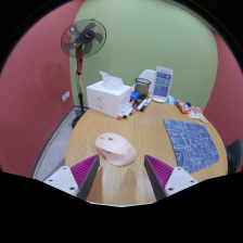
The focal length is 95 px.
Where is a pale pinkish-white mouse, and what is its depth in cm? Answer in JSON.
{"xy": [114, 149], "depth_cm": 20.5}
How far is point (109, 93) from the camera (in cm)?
30.5
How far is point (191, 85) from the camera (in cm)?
108.4
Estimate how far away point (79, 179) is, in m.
0.08
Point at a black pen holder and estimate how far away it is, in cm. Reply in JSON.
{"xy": [142, 85], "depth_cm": 44.9}
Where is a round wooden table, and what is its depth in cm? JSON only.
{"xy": [130, 125], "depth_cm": 33.2}
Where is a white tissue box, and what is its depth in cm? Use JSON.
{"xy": [109, 94], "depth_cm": 30.7}
